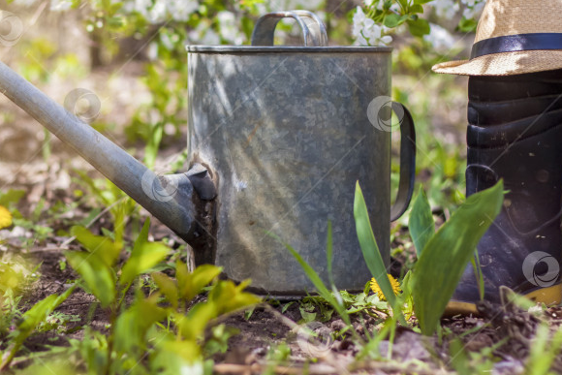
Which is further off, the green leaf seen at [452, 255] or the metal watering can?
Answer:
metal watering can
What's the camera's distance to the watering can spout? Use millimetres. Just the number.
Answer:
1014
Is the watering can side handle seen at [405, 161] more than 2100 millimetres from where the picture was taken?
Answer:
no
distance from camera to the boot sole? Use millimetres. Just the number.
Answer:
977
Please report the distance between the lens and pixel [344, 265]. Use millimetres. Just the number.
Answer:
1035
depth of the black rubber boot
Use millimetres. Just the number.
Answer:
973
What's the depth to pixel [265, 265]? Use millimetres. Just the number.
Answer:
1025
